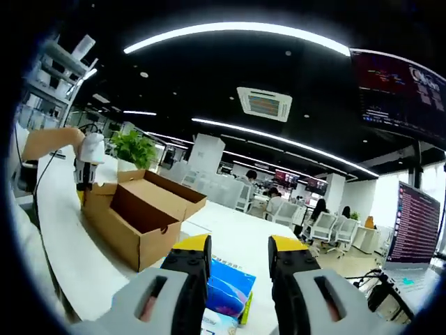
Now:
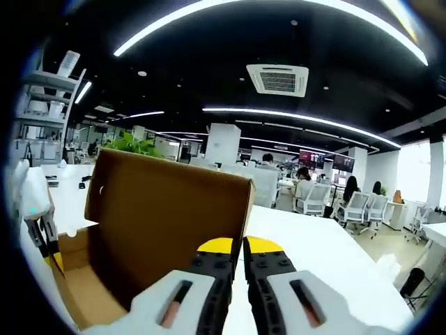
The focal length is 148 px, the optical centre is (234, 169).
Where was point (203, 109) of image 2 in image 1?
[192, 118]
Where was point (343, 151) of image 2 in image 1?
[321, 177]
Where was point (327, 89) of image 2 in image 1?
[307, 117]
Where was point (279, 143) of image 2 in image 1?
[259, 161]
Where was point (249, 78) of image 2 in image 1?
[238, 98]
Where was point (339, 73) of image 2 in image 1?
[321, 103]
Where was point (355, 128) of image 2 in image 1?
[334, 155]
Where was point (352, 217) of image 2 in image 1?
[319, 235]
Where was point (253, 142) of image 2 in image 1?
[235, 157]
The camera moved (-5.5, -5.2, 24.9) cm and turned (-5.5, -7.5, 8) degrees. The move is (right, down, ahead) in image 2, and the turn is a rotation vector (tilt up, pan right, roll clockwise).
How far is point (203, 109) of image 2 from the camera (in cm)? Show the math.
Same point in image 1: (192, 118)
Lens distortion: too large to triangulate
Depth by eye ≈ 414.1 cm
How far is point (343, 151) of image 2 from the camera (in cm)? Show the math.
Same point in image 1: (321, 177)
Lens distortion: too large to triangulate
Depth by eye ≈ 470.9 cm
